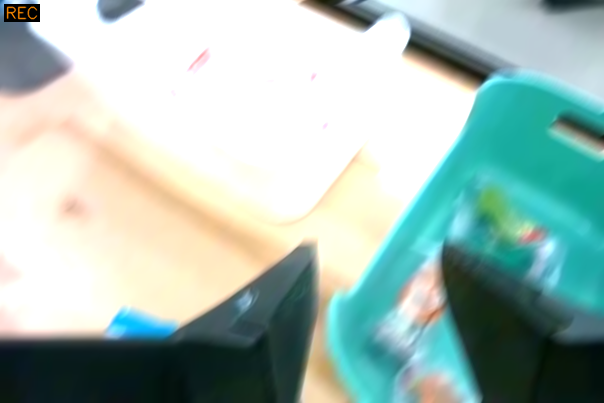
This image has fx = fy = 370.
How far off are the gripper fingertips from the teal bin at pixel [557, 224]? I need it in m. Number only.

0.197

